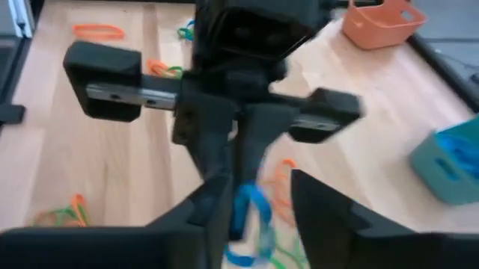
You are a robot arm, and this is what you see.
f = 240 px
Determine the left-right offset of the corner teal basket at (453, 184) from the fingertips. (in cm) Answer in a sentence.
The side-to-side move that centers the gripper on the corner teal basket at (453, 184) is 25.0cm right.
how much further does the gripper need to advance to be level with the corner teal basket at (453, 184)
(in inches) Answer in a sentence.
Counting only the direction the gripper points, the corner teal basket at (453, 184) is ahead of the jaw tips by 6.3in.
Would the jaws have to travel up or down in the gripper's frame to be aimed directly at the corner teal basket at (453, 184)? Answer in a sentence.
In the gripper's own frame, the vertical direction toward the corner teal basket at (453, 184) is down.
